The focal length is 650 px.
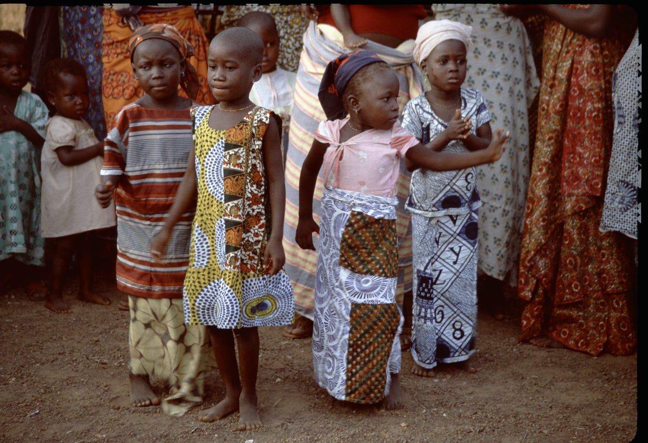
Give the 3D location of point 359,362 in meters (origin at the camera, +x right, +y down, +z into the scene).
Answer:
(0.16, 0.64, 2.96)

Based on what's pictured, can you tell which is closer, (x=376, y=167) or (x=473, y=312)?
(x=376, y=167)

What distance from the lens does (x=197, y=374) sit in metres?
3.18

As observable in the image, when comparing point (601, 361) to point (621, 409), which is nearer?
point (621, 409)

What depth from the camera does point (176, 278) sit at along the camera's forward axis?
121 inches

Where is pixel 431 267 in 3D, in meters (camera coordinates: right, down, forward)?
(0.59, 0.25, 3.56)

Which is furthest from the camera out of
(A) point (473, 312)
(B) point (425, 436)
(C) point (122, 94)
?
(C) point (122, 94)

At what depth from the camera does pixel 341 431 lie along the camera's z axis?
2877mm

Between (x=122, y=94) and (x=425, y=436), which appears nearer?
(x=425, y=436)

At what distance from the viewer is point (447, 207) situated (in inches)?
139

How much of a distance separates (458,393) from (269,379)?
39.3 inches

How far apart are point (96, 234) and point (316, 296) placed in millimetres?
2689

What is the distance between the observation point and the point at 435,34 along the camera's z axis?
3441 millimetres

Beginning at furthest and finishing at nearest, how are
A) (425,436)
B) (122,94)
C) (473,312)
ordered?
(122,94)
(473,312)
(425,436)

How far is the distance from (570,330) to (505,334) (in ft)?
1.40

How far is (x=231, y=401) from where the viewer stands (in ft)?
9.86

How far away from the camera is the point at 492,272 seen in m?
4.45

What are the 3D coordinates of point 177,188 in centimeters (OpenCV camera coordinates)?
(-69, -16, 304)

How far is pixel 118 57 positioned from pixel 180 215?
2.14 meters

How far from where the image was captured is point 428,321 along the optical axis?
11.8ft

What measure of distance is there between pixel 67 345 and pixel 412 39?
2845mm

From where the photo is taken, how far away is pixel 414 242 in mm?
3650

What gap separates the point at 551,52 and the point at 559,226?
111 centimetres
